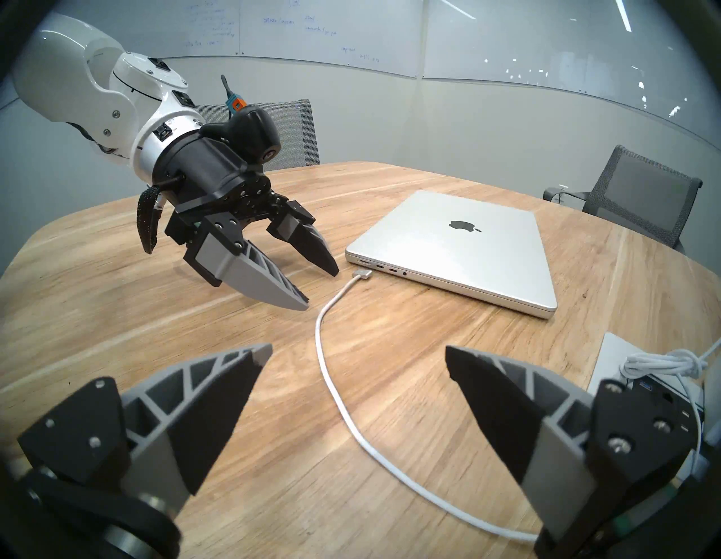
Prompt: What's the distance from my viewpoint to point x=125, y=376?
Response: Point x=125, y=376 sits about 0.168 m away.

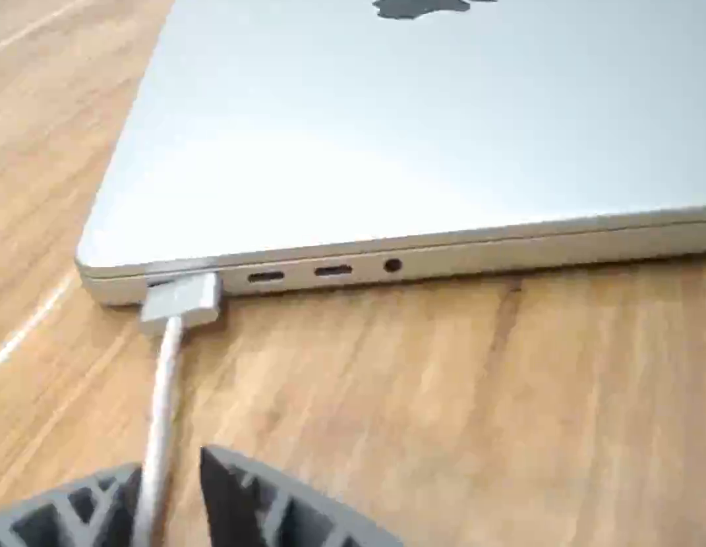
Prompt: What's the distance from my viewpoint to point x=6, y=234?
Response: Point x=6, y=234 sits about 0.183 m away.

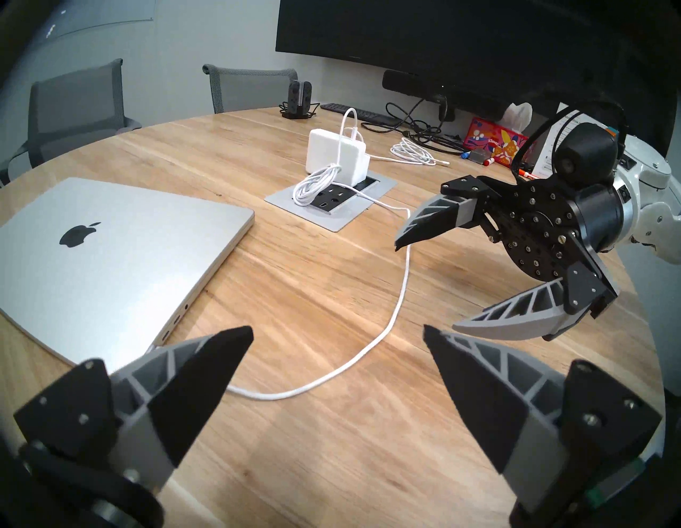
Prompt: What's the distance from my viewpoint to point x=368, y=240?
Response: Point x=368, y=240 sits about 0.319 m away.

